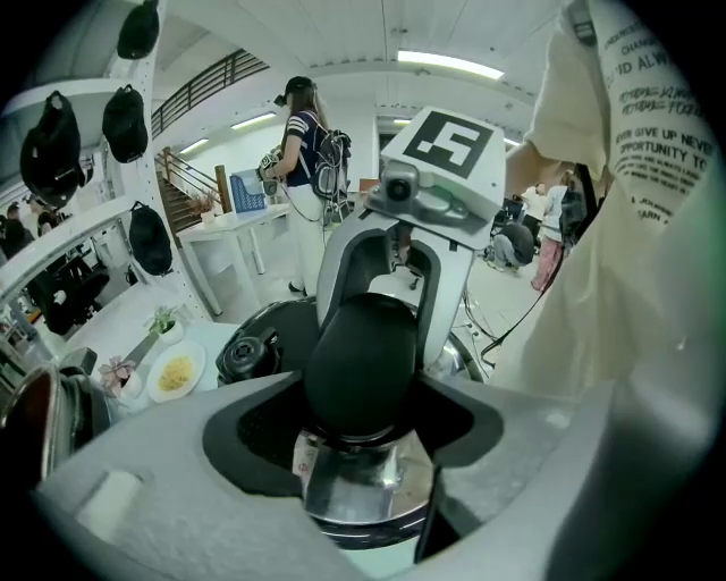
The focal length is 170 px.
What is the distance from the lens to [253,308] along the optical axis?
3.757ft

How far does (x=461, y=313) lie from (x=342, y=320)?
4.992ft

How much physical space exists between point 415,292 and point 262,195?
158.1cm

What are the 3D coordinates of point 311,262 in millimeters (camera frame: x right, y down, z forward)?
(-340, -188, 1236)

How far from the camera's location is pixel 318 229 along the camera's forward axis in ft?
3.619

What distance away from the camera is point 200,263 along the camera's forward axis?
3.516 feet

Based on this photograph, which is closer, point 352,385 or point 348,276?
point 352,385

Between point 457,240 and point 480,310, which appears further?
point 480,310

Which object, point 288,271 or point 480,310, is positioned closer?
point 480,310

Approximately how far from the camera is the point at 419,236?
0.425 ft

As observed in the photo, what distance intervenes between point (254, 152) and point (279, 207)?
3.472 metres

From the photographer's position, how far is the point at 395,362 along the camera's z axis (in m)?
0.084

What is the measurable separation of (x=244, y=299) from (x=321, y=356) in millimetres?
1782

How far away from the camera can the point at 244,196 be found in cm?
111.1

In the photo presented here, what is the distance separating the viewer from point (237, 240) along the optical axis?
0.869 m

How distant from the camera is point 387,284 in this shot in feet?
5.599

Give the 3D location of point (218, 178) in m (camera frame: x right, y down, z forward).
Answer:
(-2.763, -2.180, 2.500)

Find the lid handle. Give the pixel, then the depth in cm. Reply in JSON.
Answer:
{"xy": [361, 358], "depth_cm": 9.0}
